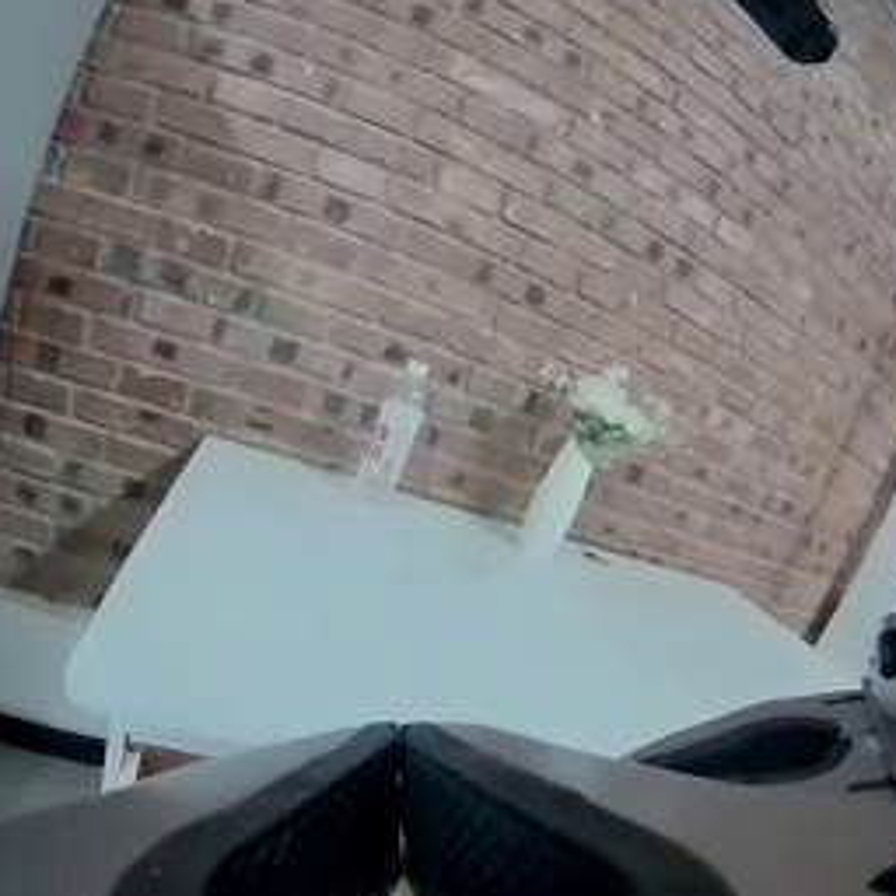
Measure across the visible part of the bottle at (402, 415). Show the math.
Physical span ≈ 19.7 cm
Edges: (372, 490), (423, 364)
Span in pixels = √((423 − 372)² + (490 − 364)²) = 136 px
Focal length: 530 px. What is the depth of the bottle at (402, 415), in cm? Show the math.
Depth = focal length × physical span / span in pixels = 530 × 19.7 / 136 = 76.8 cm
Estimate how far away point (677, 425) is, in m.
1.00
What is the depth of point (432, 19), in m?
0.67
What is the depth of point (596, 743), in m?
0.42
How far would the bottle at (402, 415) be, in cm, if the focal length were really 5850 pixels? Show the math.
Depth = focal length × physical span / span in pixels = 5850 × 19.7 / 136 = 847.4 cm
